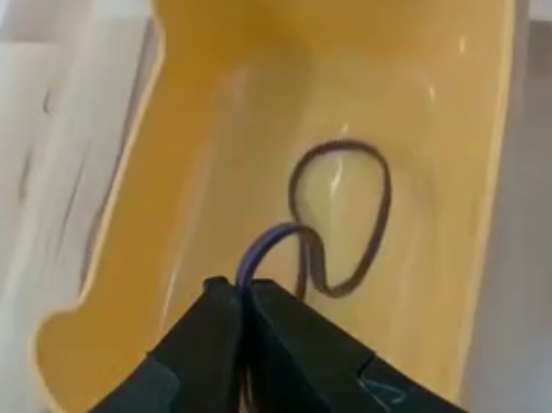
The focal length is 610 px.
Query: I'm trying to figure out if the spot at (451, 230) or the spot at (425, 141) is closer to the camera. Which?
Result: The spot at (451, 230)
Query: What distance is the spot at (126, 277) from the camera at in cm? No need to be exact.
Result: Around 19 cm
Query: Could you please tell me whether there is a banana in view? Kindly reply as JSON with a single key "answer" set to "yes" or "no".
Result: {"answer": "no"}
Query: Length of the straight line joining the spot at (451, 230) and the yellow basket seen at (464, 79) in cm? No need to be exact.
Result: Around 5 cm
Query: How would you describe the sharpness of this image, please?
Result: Somewhat soft and blurry
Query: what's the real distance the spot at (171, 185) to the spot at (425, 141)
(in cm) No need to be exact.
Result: Around 9 cm
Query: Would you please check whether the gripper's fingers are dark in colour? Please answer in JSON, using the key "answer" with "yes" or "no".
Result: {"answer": "yes"}
